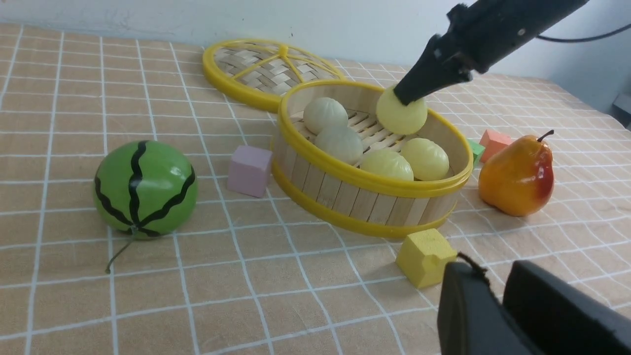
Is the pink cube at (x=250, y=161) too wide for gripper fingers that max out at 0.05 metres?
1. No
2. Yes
1
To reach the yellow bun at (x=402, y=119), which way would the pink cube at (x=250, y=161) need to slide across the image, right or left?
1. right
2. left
1
